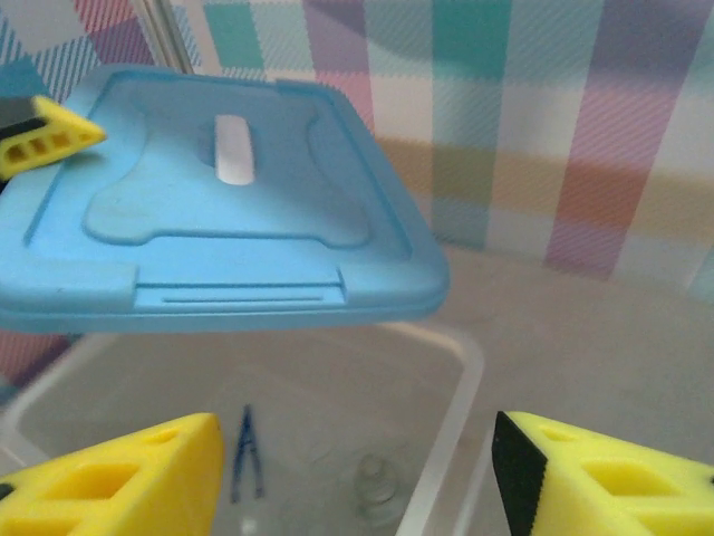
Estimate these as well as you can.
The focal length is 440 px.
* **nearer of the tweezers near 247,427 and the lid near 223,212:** lid
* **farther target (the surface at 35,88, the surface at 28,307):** surface at 35,88
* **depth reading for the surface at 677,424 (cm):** 44.5
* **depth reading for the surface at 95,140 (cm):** 26.1
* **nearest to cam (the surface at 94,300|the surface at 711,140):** surface at 94,300
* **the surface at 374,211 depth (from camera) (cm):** 28.3
